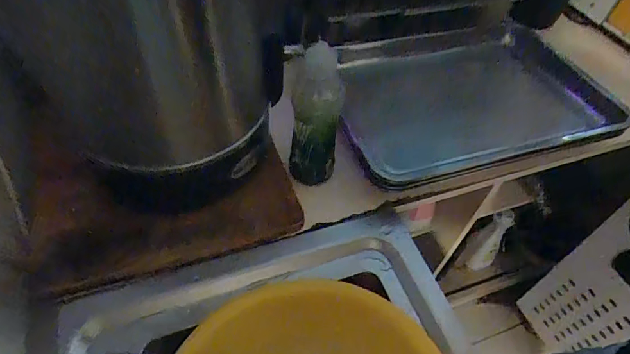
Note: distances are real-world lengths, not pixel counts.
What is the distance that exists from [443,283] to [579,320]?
39.6 cm

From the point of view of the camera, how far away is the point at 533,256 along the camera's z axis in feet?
4.232

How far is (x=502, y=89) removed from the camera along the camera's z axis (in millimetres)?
950

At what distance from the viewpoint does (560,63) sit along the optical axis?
99.4 centimetres

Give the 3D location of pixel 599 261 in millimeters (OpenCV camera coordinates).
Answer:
(628, 186, 885)

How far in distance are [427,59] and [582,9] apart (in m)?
0.404

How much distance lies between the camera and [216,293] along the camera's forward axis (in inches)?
20.31

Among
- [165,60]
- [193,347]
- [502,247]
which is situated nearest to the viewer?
[193,347]

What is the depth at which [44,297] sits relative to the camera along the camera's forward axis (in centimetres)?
47.4

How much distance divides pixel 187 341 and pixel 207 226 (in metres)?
0.143

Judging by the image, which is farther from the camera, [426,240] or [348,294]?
[426,240]

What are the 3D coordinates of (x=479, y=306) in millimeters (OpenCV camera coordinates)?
(549, 432, 1339)

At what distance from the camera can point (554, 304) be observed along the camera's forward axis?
1.040 meters

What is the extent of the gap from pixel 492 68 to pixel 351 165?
481mm

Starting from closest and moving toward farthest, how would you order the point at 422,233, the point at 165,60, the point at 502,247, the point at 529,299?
the point at 165,60 < the point at 422,233 < the point at 529,299 < the point at 502,247

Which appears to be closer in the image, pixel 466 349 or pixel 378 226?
pixel 378 226

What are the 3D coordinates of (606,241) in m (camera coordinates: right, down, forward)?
(0.619, 0.137, 0.852)

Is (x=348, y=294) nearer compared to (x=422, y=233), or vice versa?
(x=348, y=294)

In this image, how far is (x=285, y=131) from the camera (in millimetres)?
611

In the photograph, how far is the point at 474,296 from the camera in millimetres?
1314

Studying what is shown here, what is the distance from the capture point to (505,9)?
77.3cm

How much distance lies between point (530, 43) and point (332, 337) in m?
0.793

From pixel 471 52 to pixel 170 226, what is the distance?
699mm
